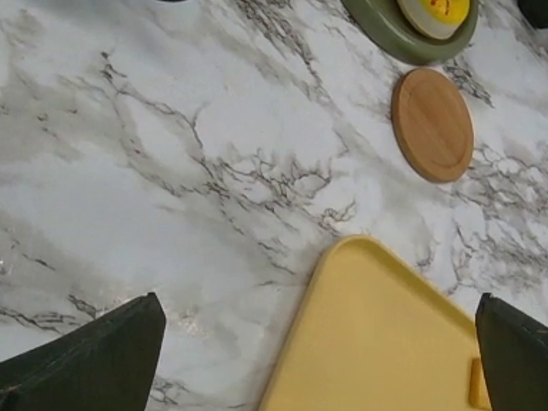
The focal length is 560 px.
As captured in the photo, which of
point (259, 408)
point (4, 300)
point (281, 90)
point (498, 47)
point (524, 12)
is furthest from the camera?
point (524, 12)

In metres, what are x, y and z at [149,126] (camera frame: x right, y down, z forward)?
(-0.062, -0.039, 0.295)

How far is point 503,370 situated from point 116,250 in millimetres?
198

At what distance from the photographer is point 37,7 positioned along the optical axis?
0.276 metres

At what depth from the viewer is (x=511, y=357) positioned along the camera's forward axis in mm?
113

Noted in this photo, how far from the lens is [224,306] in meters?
0.297

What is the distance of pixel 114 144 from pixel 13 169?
1.84 inches

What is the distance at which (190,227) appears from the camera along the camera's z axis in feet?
0.970

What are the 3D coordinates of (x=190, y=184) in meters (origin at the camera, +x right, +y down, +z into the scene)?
(-0.043, -0.010, 0.301)

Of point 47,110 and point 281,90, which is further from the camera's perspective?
point 281,90

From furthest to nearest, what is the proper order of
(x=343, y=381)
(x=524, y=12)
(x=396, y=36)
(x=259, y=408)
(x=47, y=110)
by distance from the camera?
1. (x=524, y=12)
2. (x=396, y=36)
3. (x=343, y=381)
4. (x=259, y=408)
5. (x=47, y=110)

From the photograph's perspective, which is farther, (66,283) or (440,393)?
(440,393)

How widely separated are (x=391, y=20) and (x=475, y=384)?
273mm

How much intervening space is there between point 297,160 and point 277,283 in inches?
3.05

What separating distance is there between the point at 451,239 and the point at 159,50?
0.810ft

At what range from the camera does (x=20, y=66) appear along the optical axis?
26.6 cm

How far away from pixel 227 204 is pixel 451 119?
218 millimetres

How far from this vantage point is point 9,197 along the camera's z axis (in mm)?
252

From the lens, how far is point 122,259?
273 mm

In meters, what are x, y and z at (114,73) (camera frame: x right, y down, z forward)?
(-0.077, -0.065, 0.291)

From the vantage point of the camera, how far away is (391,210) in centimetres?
38.4

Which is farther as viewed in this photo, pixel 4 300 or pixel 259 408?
pixel 259 408

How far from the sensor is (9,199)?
0.826 feet
